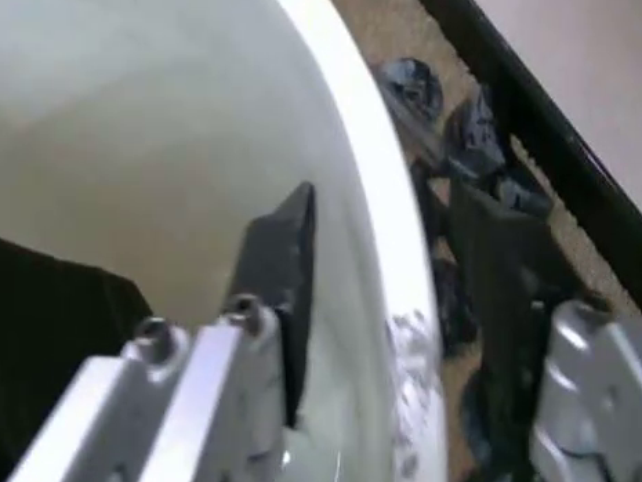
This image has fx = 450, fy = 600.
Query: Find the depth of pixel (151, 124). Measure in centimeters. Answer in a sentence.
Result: Pixel (151, 124) appears at a camera distance of 18.7 centimeters.
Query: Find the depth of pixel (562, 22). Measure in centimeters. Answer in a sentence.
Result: Pixel (562, 22) appears at a camera distance of 28.7 centimeters.
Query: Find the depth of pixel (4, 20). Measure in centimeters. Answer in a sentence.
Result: Pixel (4, 20) appears at a camera distance of 15.7 centimeters.
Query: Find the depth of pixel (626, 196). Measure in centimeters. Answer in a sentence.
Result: Pixel (626, 196) appears at a camera distance of 30.5 centimeters.
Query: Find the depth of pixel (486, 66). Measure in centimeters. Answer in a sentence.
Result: Pixel (486, 66) appears at a camera distance of 37.6 centimeters.
